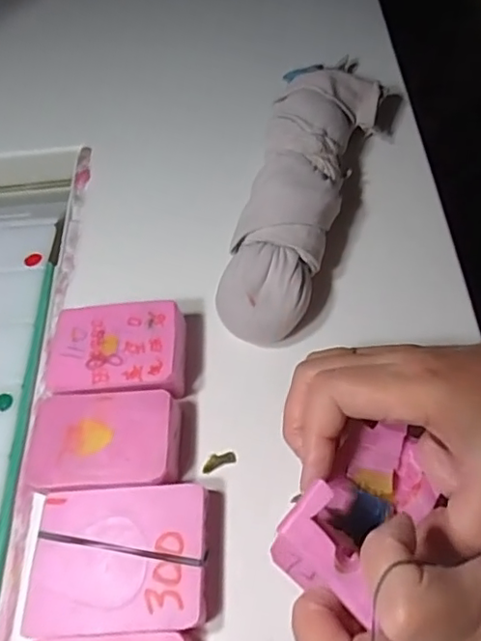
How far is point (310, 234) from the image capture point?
0.32m

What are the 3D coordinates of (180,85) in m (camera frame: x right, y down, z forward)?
(-0.093, -0.373, 0.844)

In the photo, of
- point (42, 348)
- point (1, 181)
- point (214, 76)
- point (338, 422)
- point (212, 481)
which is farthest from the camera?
point (214, 76)

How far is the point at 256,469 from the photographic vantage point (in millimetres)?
310

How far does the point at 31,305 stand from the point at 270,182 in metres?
0.17

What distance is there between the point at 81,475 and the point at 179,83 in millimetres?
705

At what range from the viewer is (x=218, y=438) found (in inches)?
12.52

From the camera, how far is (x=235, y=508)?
0.30 m

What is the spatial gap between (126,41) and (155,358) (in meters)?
0.65

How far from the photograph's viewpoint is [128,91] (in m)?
0.85

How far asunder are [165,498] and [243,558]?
4.9 cm

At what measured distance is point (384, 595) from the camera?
193 mm

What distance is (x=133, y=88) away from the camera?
0.84 metres

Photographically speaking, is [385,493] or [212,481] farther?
[212,481]

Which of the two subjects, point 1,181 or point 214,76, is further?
point 214,76

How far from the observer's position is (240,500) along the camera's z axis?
1.001 ft

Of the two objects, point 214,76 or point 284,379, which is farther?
point 214,76

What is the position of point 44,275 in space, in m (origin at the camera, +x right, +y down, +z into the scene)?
(-0.124, -0.032, 0.372)

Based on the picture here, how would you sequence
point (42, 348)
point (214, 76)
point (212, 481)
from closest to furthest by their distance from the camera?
1. point (212, 481)
2. point (42, 348)
3. point (214, 76)

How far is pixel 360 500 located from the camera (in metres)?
0.26

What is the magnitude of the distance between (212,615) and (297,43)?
72.4 cm

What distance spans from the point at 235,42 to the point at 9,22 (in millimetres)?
311

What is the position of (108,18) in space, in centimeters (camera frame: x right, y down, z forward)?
(-18.4, -42.7, 75.0)
